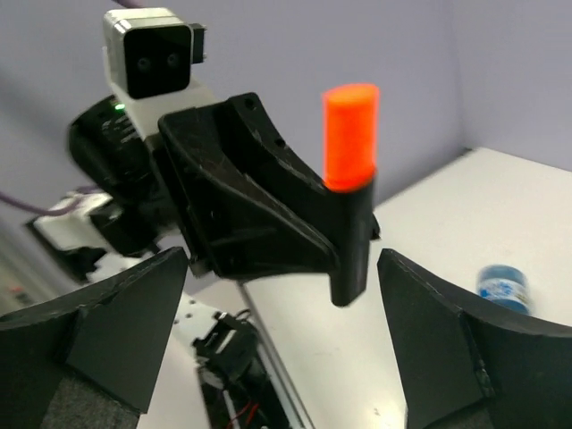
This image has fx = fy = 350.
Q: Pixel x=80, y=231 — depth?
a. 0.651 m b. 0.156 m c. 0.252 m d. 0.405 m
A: d
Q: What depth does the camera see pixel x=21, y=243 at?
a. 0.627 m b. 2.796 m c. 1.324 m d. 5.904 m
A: a
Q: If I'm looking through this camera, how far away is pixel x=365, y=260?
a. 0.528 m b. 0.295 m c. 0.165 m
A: c
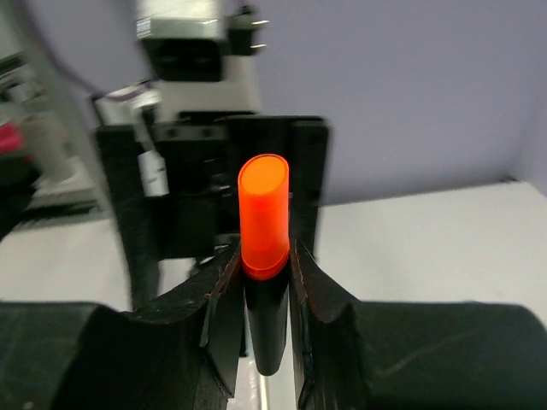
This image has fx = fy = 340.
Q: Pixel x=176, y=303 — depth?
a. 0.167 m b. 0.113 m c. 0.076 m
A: c
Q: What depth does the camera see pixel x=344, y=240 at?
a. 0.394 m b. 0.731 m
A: b
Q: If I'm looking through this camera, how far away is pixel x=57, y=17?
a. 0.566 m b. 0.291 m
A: a
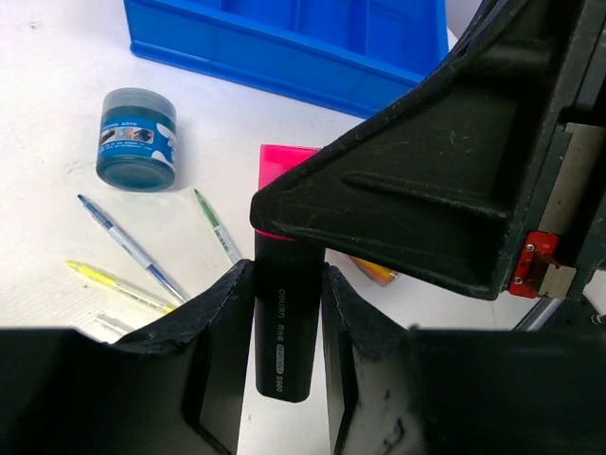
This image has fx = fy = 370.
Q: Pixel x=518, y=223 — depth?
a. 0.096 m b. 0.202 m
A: a
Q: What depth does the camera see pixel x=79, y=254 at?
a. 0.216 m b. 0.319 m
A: b
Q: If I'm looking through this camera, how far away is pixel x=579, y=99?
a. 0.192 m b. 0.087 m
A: b
